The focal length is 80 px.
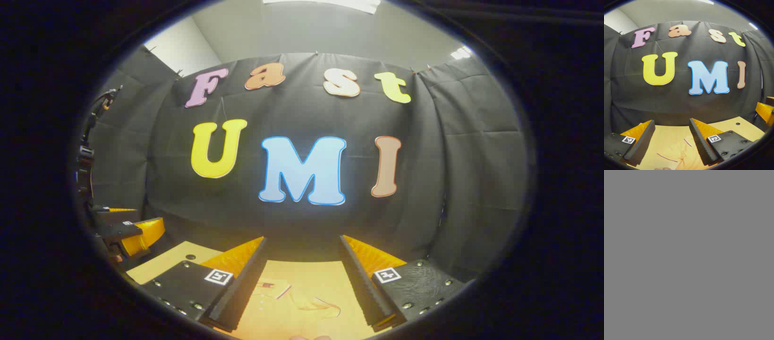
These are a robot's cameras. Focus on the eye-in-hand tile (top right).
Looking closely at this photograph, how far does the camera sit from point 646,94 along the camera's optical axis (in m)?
0.623

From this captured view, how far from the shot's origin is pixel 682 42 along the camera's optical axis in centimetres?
77.7

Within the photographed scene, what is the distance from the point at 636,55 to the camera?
69.9cm

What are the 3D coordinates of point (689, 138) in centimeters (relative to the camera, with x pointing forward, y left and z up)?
(45.6, -3.9, -47.8)

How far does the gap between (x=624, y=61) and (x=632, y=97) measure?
56.4 cm

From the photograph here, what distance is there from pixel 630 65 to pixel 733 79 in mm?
1175

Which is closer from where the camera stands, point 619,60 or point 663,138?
point 663,138

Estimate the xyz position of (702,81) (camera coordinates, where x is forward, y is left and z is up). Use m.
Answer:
(0.687, -0.126, 0.035)

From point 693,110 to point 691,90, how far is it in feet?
0.715

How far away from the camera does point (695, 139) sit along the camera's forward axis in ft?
0.294

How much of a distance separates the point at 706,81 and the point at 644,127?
654 mm

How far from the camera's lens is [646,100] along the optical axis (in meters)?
0.618

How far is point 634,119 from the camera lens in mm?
569

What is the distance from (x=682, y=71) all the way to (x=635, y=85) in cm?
51.2

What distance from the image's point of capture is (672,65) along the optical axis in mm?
690

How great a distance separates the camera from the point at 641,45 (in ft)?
2.579

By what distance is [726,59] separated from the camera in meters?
0.747

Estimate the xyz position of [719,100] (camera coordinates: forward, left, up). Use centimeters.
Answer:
(69.9, -31.7, -16.8)

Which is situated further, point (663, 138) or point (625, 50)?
point (625, 50)

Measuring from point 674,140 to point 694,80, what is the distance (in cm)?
60.1
